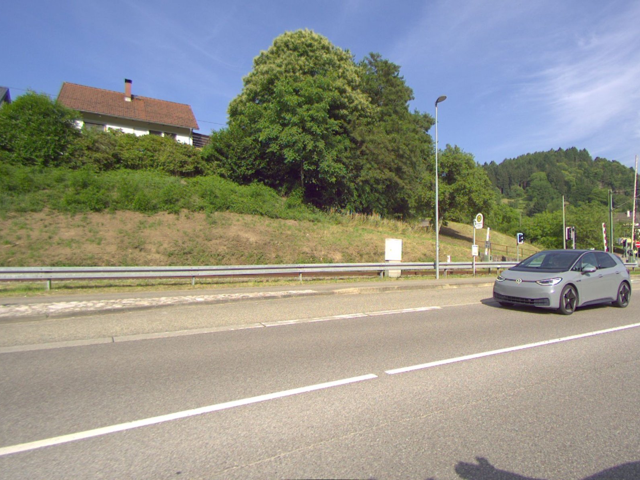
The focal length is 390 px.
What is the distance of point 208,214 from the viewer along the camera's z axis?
25.8 m

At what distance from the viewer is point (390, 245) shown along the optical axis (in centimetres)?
1872

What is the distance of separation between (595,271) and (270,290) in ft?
28.7

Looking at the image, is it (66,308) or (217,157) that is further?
(217,157)

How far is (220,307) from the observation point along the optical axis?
9.07 m

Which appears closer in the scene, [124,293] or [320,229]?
[124,293]

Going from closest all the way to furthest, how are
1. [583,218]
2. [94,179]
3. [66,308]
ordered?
[66,308] < [94,179] < [583,218]

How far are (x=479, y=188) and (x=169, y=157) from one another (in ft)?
90.4

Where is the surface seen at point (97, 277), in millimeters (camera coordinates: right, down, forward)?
(-7116, 1152, 12792)

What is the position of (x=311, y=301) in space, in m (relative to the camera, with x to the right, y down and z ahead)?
(-0.20, 1.53, 10.25)

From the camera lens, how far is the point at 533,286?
32.4 ft

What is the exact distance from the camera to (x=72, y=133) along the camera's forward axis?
26671 mm

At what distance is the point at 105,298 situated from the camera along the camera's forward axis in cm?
948

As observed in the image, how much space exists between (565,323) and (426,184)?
33.1m

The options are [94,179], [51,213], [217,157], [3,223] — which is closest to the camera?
[3,223]

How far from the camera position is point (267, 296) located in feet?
36.5

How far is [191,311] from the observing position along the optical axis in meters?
8.52

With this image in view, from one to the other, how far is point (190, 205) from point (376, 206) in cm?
1726

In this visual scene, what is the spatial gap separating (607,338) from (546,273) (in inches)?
143

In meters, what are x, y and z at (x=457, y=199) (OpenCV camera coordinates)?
(13.40, -3.86, 38.07)

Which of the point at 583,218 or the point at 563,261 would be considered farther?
the point at 583,218

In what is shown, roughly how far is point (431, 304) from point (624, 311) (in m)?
4.51

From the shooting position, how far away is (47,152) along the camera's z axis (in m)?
26.1
